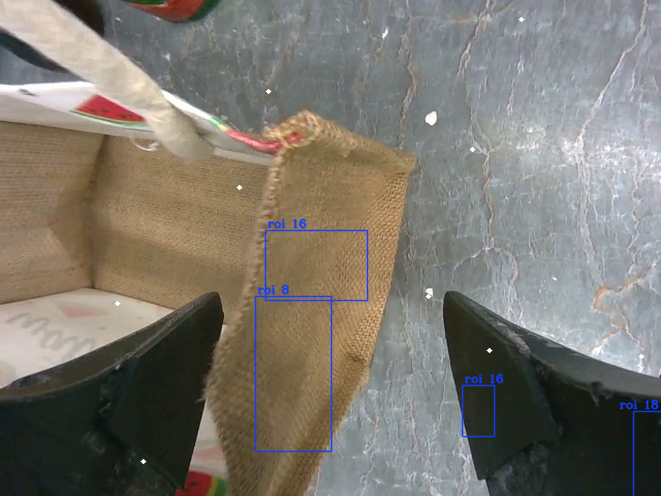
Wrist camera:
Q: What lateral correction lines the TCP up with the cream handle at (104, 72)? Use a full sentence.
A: Centering the tool tip on the cream handle at (104, 72) calls for a sideways translation of 5.2 cm left.
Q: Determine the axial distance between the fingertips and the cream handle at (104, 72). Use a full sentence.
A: The forward offset of the cream handle at (104, 72) from the gripper's fingertips along the gripper's pointing direction is 1.2 cm.
